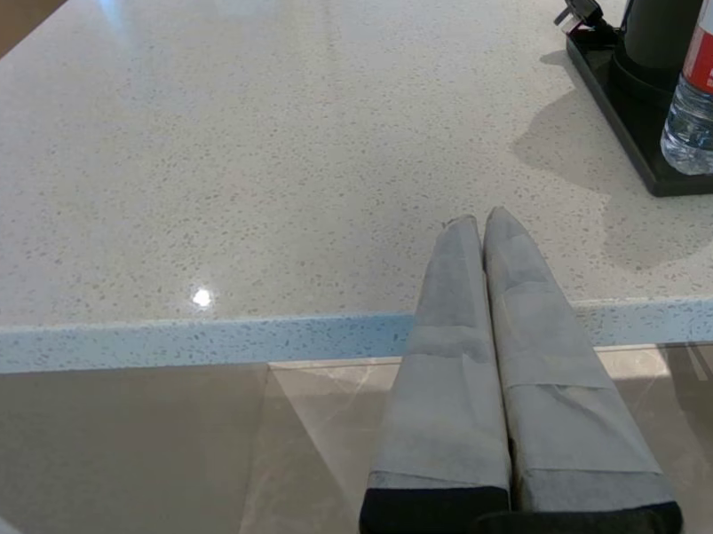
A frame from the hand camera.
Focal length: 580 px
Seen from the camera, which is farther off, the point at (320, 491) or the point at (241, 97)? the point at (320, 491)
Let me know the depth of the point at (265, 159). 0.413m
Looking at this photo, what's the depth of the point at (219, 119)? 0.454m
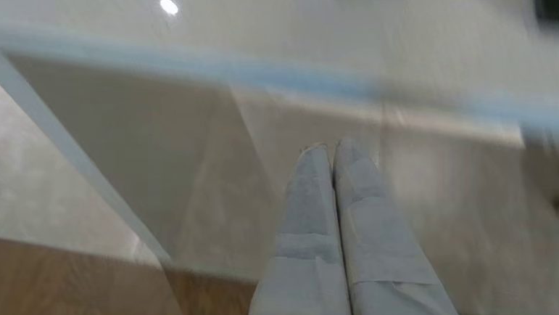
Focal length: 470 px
Seen from the camera, which is farther off, the point at (553, 214) or the point at (367, 44)? the point at (553, 214)
Let me know the depth of the point at (489, 144). 1.380m
Looking at this photo, what's the depth of the point at (409, 146)? 1.390m
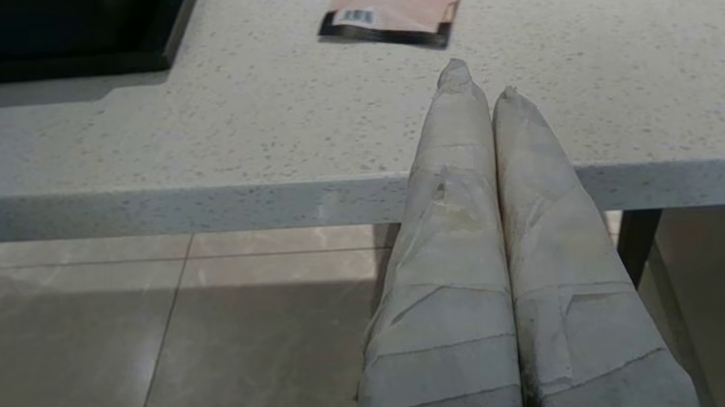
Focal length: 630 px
Seen from the camera, which is farther off, the point at (204, 359) or the point at (314, 139)? the point at (204, 359)
Let me know the depth of the point at (13, 212). 0.362m
Looking at this photo, what's the depth of the point at (362, 246)? 1.406m
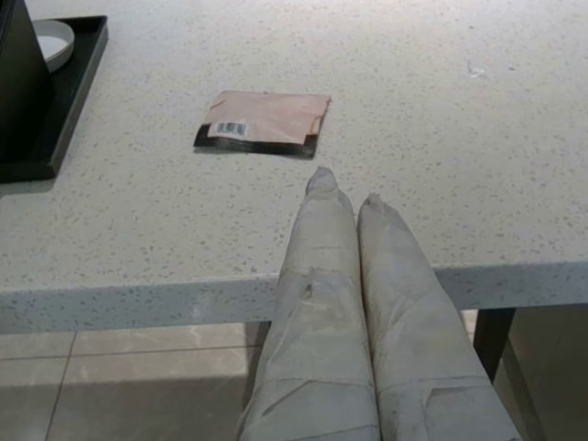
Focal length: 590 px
Seen from the camera, which is farther off, the point at (521, 400) or the point at (568, 405)? the point at (521, 400)
Let me know the depth of the point at (579, 201). 0.375m
Looking at this photo, what's the depth of the point at (30, 117)? 0.436m
